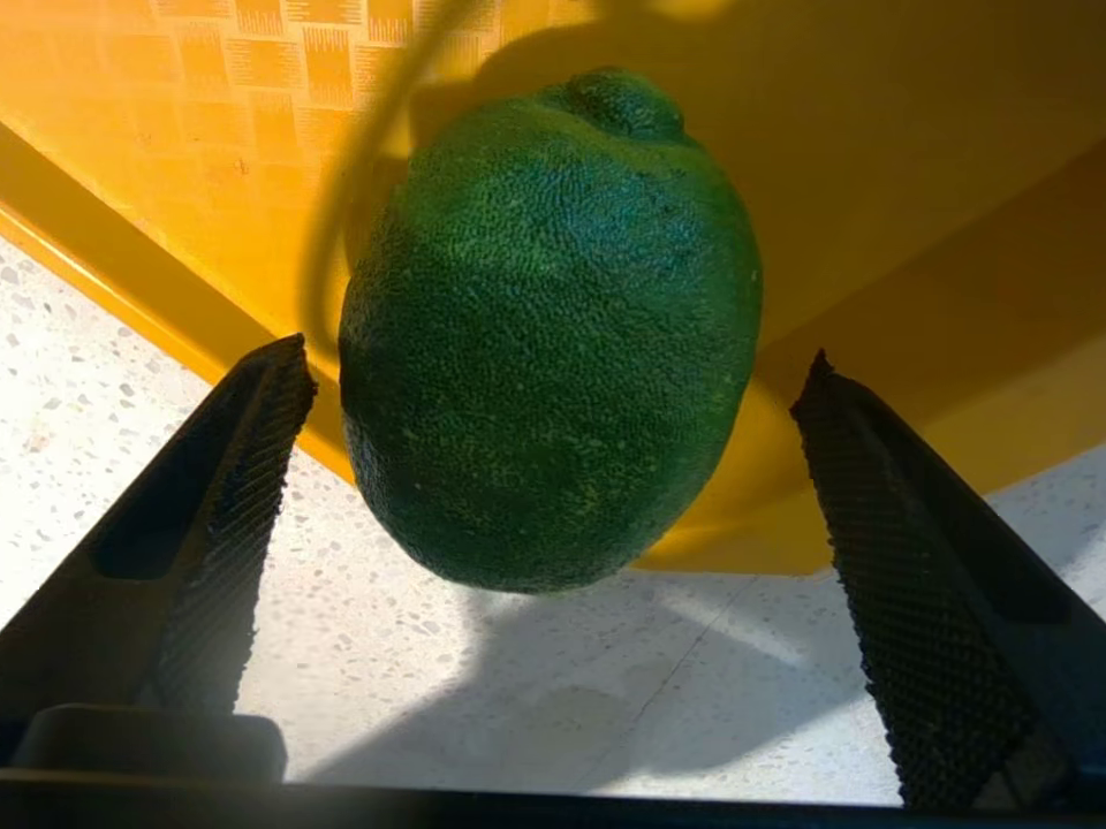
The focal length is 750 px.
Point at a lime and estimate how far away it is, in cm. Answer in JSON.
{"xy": [550, 334], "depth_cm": 8.7}
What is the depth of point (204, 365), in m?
0.151
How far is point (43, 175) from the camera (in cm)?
13.5
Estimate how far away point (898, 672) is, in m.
0.091
